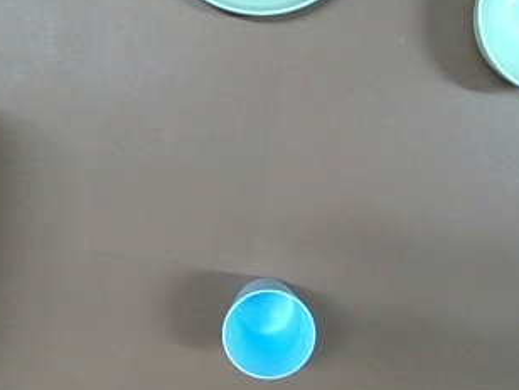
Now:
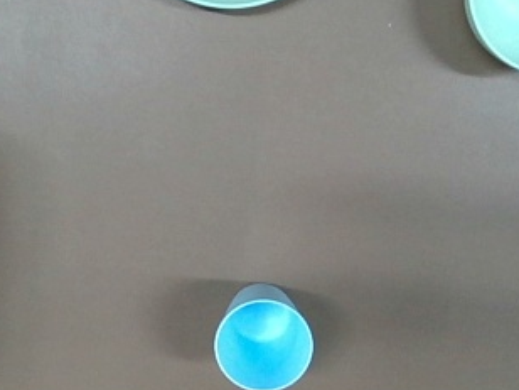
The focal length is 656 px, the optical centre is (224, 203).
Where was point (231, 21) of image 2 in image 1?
[254, 27]
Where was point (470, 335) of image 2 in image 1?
[464, 338]
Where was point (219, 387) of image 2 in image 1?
[221, 376]
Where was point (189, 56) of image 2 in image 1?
[212, 58]
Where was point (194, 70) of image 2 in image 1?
[216, 71]
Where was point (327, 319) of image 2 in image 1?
[327, 316]
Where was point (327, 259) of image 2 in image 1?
[331, 258]
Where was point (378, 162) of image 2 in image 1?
[384, 168]
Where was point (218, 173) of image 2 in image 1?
[232, 170]
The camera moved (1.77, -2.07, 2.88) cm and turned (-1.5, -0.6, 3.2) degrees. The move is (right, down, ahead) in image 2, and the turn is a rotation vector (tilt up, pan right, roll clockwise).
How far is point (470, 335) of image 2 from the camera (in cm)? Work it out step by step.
In image 1: (464, 338)
Lens distortion: small
Without the rotation = (464, 338) rotated by (1.5, 0.6, -3.2) degrees = (477, 307)
Disparity in y = 307 - 335 = -28 px
Pixels from centre = 307 - 203 = 104 px
Depth = (focal length * move down - pixels from centre * move ahead) / disparity = (656 * (-2.07) - 104 * 2.88) / (-28) = (-1357.92 - 299.52) / (-28) = -1657.44 / (-28) = 59.2 cm
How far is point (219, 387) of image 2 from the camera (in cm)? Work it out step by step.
In image 1: (221, 376)
Lens distortion: small
Without the rotation = (221, 376) rotated by (1.5, 0.6, -3.2) degrees = (237, 357)
Disparity in y = 357 - 387 = -30 px
Pixels from centre = 357 - 203 = 154 px
Depth = (focal length * move down - pixels from centre * move ahead) / disparity = (656 * (-2.07) - 154 * 2.88) / (-30) = (-1357.92 - 443.52) / (-30) = -1801.44 / (-30) = 60.0 cm
